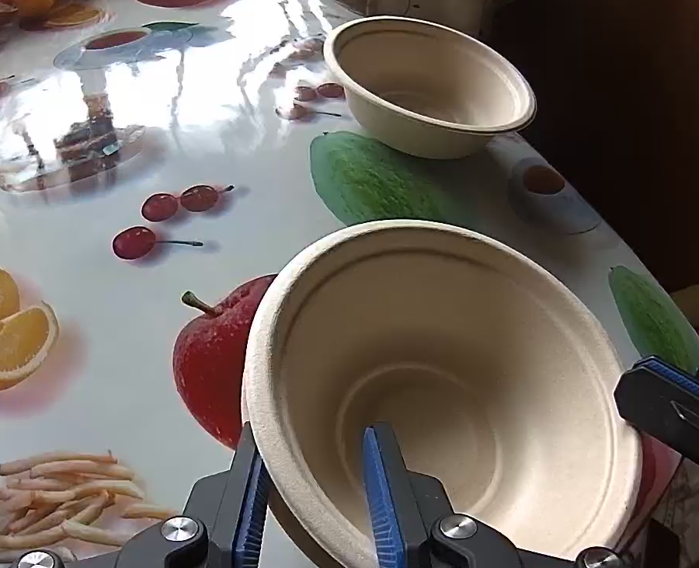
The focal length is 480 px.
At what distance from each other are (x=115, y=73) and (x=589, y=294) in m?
0.339

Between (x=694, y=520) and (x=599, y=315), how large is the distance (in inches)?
22.48

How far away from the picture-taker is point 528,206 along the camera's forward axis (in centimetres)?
28.7

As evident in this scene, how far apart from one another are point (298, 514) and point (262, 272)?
0.133 metres

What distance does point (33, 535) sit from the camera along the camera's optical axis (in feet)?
0.408

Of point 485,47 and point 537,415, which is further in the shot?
point 485,47

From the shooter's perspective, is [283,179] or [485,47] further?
[485,47]

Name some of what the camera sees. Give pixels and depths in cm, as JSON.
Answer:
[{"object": "table", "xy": [67, 198], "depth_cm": 21.1}, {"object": "tilted paper bowl", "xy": [440, 385], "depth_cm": 17.8}]

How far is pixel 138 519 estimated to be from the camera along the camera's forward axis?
0.141 metres

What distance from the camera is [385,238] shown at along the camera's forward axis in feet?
0.528

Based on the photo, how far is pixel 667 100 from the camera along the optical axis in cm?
70.2

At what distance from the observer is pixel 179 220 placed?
0.724ft

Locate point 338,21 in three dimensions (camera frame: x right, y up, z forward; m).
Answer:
(-0.006, 0.232, 0.377)

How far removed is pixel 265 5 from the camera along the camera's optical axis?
0.379m

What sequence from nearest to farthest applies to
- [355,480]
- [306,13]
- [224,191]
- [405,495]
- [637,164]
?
[405,495] < [355,480] < [224,191] < [306,13] < [637,164]

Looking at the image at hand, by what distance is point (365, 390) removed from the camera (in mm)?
165

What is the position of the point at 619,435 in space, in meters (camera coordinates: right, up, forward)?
(0.093, -0.049, 0.138)

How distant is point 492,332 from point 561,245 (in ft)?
0.433
